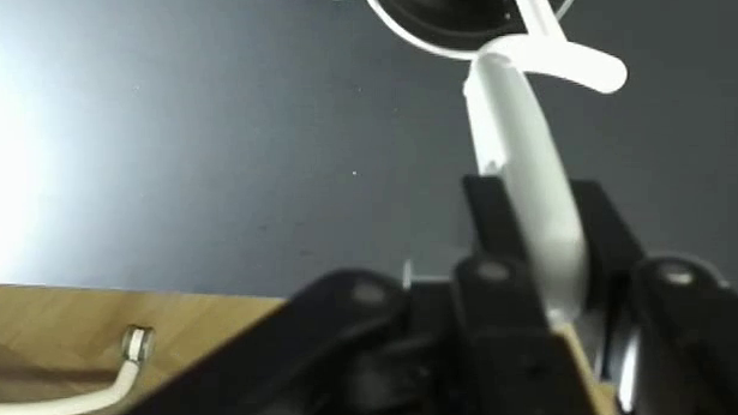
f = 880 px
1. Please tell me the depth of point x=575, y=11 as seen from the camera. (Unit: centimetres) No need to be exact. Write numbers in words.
Fifty-seven centimetres.
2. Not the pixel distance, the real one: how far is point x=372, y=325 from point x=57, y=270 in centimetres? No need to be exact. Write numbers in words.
Sixty-eight centimetres.
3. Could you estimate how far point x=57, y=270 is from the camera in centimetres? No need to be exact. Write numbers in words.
Seventy-four centimetres.
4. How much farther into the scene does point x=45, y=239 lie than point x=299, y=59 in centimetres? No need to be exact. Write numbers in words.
Eleven centimetres.
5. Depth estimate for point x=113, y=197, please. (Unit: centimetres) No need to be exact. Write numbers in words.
Sixty-nine centimetres.
